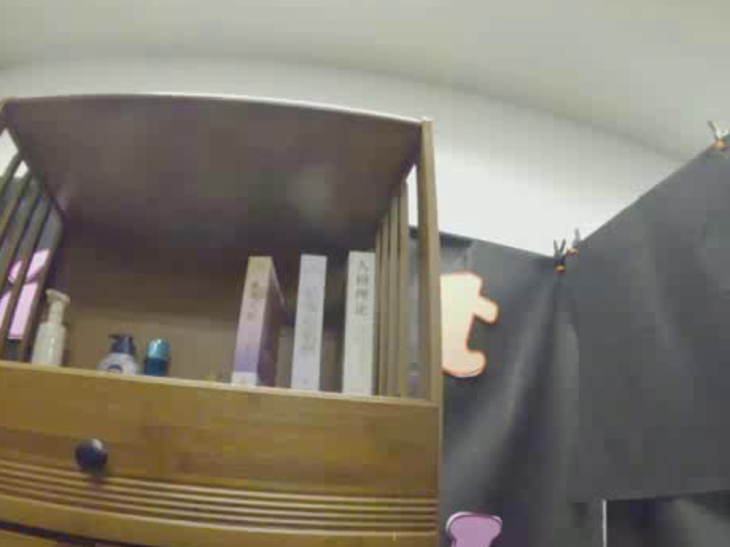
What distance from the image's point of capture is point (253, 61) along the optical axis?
2398 mm

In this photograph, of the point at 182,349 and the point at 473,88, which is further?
the point at 473,88

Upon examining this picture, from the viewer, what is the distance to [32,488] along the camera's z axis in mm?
307

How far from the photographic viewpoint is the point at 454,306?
49.90 inches

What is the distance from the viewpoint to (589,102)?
248.0 centimetres

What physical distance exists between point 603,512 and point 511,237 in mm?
1001

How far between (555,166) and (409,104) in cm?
76.7

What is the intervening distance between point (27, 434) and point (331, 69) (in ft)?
8.160

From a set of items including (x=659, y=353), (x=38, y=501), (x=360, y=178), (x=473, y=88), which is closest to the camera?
(x=38, y=501)

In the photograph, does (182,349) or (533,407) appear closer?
(182,349)

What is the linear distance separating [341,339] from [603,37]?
90.99 inches

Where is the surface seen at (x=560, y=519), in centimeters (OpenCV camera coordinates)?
(46.3, 61.8, 98.5)

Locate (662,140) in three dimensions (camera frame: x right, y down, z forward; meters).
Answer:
(1.751, -0.998, 2.626)

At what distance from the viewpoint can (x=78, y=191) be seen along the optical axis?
29.62 inches

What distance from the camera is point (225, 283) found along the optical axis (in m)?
0.884

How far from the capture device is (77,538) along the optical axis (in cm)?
30.0

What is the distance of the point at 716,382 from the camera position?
750 mm

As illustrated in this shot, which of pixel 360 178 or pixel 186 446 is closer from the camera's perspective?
pixel 186 446

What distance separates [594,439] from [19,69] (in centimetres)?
311.5

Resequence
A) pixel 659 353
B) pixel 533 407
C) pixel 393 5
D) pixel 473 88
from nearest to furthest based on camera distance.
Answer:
pixel 659 353
pixel 533 407
pixel 393 5
pixel 473 88

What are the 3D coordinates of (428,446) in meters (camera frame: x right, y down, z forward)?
(0.055, 0.163, 0.403)

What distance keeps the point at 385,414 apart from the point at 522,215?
57.33 inches

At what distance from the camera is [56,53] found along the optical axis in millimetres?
2119
